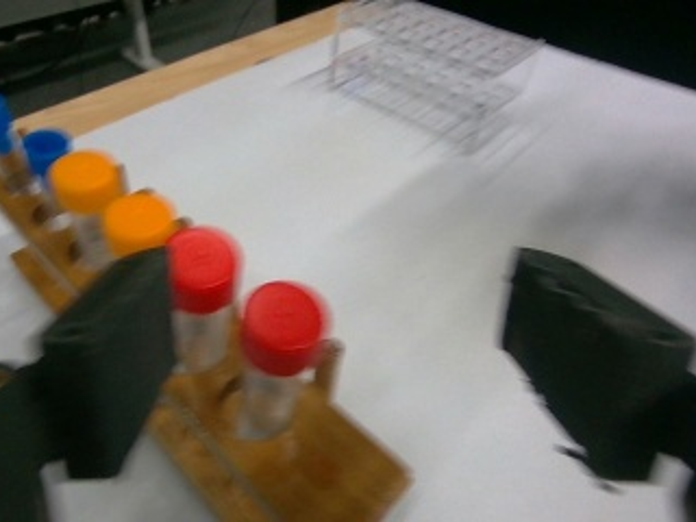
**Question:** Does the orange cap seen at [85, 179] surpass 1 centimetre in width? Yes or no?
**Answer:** yes

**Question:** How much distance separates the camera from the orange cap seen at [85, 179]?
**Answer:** around 0.149 metres

